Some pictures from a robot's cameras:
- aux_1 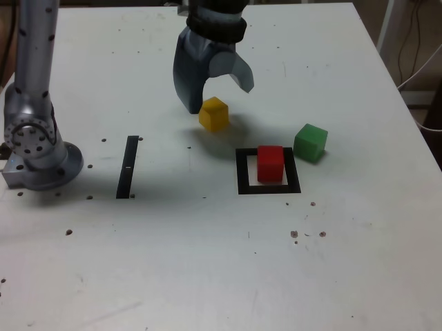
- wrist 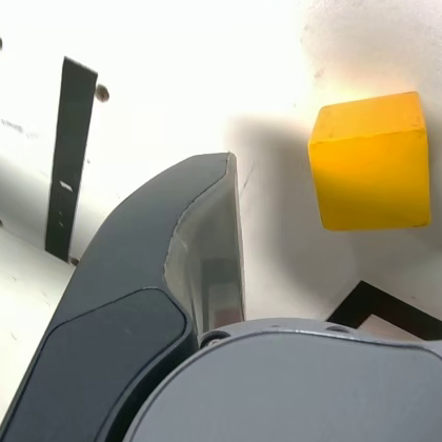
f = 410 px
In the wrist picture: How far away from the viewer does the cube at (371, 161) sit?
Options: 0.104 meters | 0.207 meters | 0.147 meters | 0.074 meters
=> 0.147 meters
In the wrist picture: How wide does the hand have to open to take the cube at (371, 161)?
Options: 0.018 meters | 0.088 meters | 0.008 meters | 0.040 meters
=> 0.040 meters
